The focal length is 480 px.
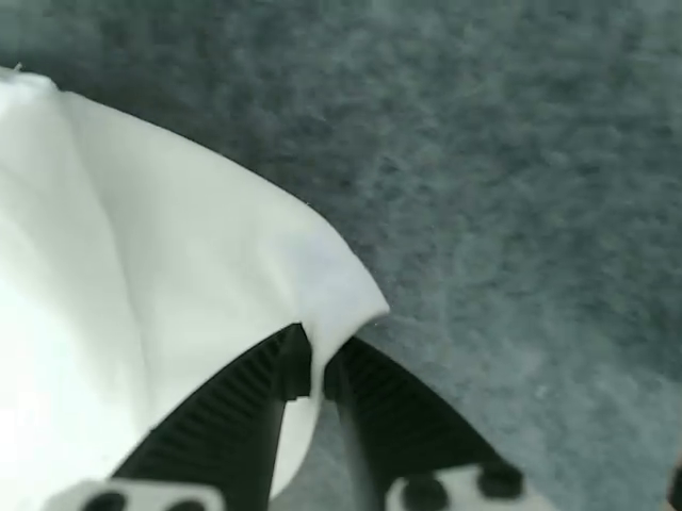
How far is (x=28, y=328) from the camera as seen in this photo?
145 mm

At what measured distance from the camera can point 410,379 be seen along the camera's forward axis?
0.108 metres

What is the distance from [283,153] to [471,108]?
0.182 ft

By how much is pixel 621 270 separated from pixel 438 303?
5.3cm

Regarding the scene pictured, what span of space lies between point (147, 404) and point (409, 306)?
0.290 feet

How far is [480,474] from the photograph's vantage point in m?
0.077

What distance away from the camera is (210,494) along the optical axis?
0.074m

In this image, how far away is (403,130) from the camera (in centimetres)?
13.9

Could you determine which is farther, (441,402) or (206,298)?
(206,298)

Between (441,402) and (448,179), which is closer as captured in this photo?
(441,402)

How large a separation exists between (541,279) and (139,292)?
0.121 meters

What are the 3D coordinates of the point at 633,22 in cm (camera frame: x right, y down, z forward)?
(7.8, -6.2, 12.7)

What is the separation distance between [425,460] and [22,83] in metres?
0.142

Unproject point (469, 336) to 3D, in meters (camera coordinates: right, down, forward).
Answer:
(0.041, 0.025, 0.152)

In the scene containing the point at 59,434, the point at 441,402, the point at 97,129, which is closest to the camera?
the point at 441,402

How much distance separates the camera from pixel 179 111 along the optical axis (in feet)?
0.472

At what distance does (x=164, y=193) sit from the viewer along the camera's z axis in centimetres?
13.8

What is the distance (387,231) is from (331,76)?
0.157 feet

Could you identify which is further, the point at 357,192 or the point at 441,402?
the point at 357,192

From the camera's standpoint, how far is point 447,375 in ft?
0.510

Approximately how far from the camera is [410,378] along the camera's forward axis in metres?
0.108

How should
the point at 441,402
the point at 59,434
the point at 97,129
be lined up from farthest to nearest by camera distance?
the point at 59,434 > the point at 97,129 > the point at 441,402

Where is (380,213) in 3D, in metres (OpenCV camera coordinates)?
(0.013, -0.013, 0.145)
